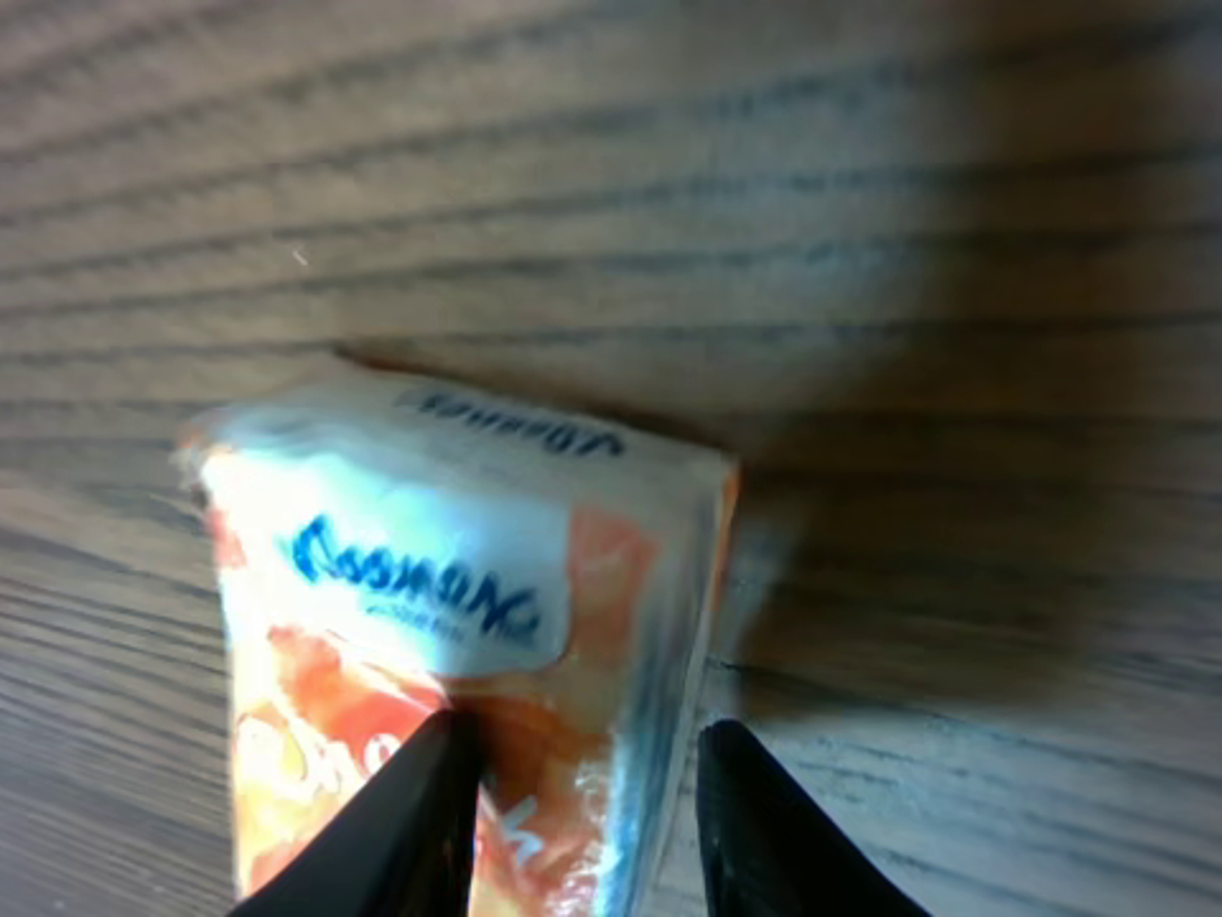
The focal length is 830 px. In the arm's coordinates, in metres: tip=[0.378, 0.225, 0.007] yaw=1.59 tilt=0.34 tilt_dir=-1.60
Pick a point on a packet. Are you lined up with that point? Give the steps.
Packet: pixel (472, 538)
Spot straight below the gripper: (589, 759)
Offset right in the image ≈ -0.011 m
Offset up in the image ≈ 0.030 m
Image right, in the arm's axes = (cos(yaw), sin(yaw)) = (cos(1.59), sin(1.59)) = (-0.019, 1.000)
Image up, in the arm's axes = (-sin(yaw), cos(yaw)) = (-1.000, -0.019)
Move = offset right · image right + offset up · image up = -0.011 · (-0.019, 1.000) + 0.030 · (-1.000, -0.019) = (-0.030, -0.012) m
New position = tip + move = (0.378, 0.225) + (-0.030, -0.012) = (0.348, 0.213) m
Length of the move = √((-0.030)² + (-0.012)²) = 0.032 m
Lined up (within 0.02 m)? 0.032 ≥ 0.02, so no
